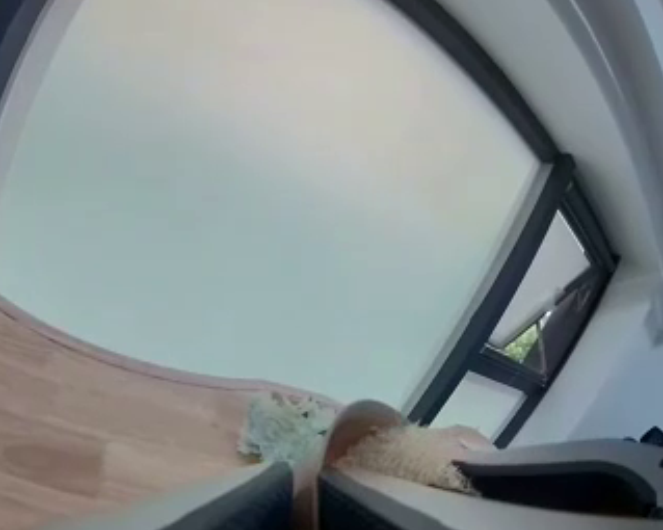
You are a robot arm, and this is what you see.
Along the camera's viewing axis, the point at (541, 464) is 10.8 cm out.
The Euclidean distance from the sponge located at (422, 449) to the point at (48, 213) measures 86.3 cm.
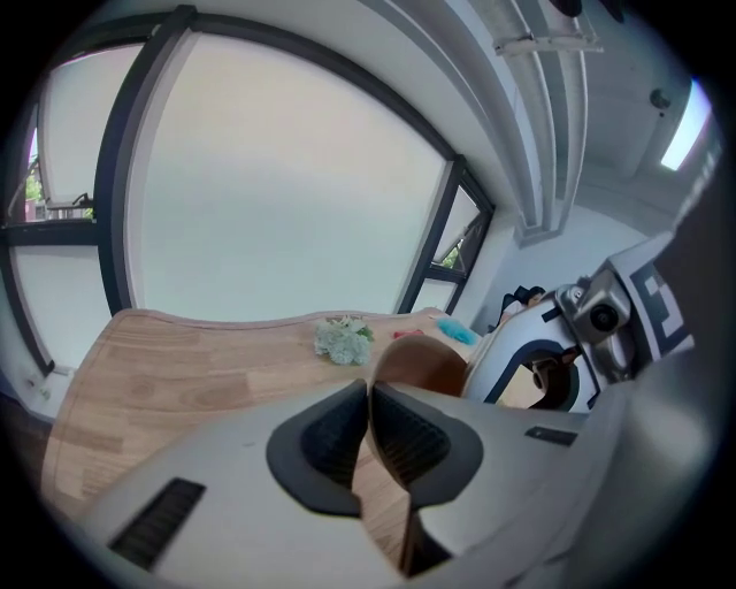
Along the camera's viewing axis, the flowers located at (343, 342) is 38.0 cm out.
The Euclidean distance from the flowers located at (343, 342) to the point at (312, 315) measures 20.0 cm.
